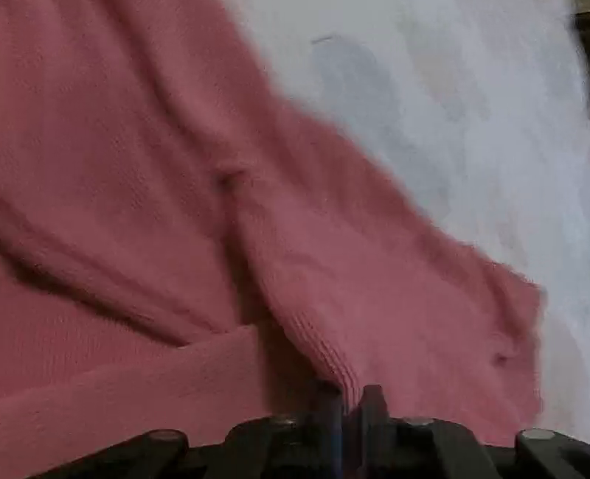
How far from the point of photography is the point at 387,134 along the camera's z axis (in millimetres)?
305

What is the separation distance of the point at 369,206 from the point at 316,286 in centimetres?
8.0

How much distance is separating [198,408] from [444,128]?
302mm

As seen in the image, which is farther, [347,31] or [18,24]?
[347,31]

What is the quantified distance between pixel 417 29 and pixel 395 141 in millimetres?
151

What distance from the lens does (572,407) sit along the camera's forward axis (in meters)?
0.45

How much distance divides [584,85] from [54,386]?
1164 millimetres

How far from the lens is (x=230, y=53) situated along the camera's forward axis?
0.635ft

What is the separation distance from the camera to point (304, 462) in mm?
96

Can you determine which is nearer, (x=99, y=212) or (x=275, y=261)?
(x=99, y=212)

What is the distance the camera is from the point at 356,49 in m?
0.31

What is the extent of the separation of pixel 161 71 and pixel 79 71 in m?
0.03

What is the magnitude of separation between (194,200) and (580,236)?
64.2cm

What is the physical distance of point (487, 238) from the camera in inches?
15.02

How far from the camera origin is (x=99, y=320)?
13.6cm

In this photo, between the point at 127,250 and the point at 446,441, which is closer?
the point at 446,441

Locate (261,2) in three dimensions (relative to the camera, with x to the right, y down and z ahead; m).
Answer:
(-0.018, -0.114, 0.246)

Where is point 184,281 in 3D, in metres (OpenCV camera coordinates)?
(-0.032, 0.012, 0.158)

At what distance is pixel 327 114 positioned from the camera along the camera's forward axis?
0.26 metres

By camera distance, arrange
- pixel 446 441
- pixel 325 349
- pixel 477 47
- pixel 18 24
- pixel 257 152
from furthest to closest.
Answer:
pixel 477 47
pixel 257 152
pixel 325 349
pixel 18 24
pixel 446 441

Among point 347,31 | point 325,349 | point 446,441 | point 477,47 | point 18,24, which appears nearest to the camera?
point 446,441

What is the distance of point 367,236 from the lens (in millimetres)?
238

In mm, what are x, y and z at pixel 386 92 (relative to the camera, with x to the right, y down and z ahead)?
(54, -90, 323)
